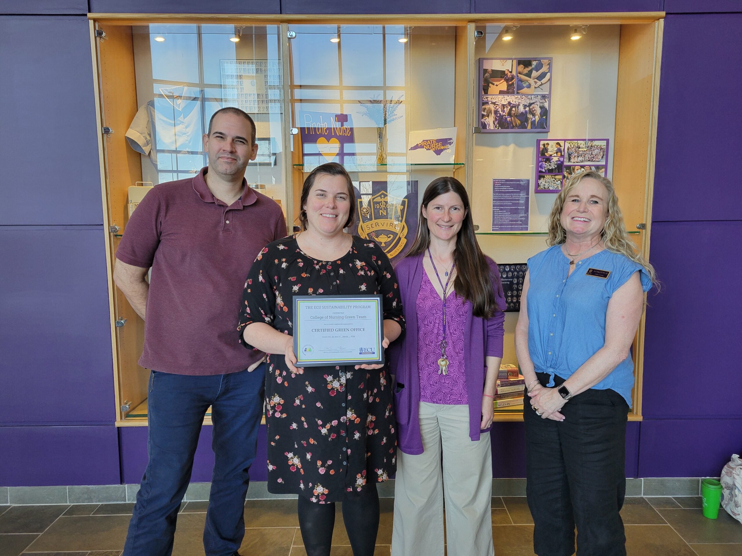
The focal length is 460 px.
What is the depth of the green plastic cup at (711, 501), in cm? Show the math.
Opposite edges: (712, 478), (708, 518)
Real size ~ 22.8 cm
Size in pixels = sqrt((712 - 708)**2 + (518 - 478)**2) = 40 px
Depth = focal length * real size / size in pixels = 460 * 22.8 / 40 = 262.2 cm
